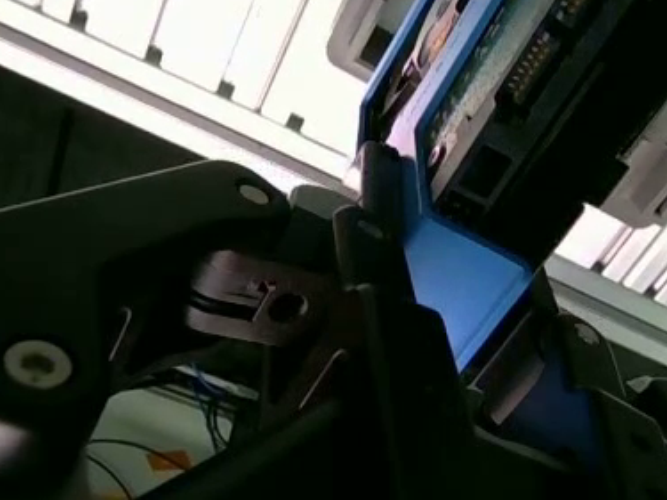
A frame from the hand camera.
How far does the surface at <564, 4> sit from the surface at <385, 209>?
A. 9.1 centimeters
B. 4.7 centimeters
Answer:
B
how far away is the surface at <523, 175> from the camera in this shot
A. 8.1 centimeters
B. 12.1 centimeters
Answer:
B
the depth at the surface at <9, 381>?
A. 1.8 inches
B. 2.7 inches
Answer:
B
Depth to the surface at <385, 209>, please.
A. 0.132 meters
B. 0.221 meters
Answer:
A
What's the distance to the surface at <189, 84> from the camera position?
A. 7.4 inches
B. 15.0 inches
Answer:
B
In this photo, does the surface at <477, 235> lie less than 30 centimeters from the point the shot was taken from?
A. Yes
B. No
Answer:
A
